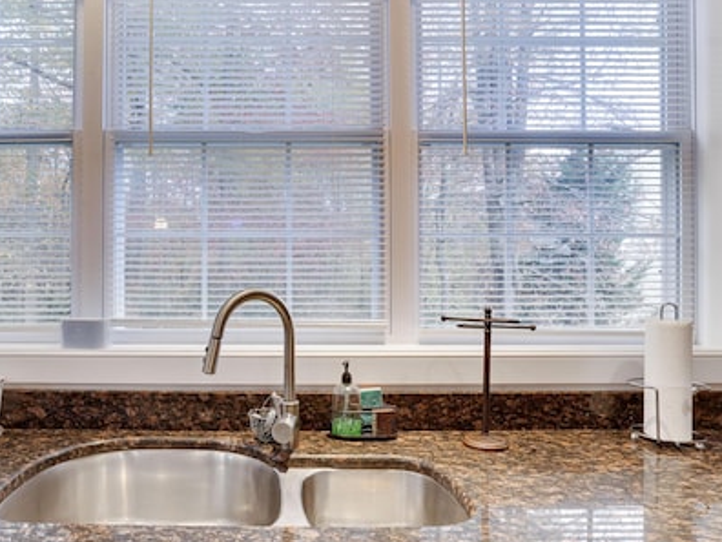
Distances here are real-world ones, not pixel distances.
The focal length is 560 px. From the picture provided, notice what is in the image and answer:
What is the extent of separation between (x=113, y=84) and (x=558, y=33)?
4.36ft

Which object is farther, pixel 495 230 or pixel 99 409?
pixel 495 230

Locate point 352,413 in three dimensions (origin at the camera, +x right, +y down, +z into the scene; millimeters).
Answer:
(-27, 361, 1433)

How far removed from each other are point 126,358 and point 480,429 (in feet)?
3.19

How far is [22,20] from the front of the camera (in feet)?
5.10

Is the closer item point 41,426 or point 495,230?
point 41,426

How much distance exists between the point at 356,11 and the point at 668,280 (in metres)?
1.21

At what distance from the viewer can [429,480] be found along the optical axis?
1278 mm

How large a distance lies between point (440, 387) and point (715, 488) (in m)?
0.60

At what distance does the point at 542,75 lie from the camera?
179 centimetres

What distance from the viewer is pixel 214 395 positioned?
1471mm

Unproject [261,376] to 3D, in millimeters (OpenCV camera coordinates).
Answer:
(-275, 290, 1508)

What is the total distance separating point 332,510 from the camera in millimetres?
1292

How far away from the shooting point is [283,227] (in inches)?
64.7

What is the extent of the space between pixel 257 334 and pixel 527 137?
0.99 metres

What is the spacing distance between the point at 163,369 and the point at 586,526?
3.38 feet

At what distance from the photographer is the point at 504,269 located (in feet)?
5.72

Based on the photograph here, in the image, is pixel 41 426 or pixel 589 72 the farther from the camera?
pixel 589 72

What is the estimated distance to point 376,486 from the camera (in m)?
1.31

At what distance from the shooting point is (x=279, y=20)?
1.64 m

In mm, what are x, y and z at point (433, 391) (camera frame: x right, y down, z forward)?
(185, 326, 1560)
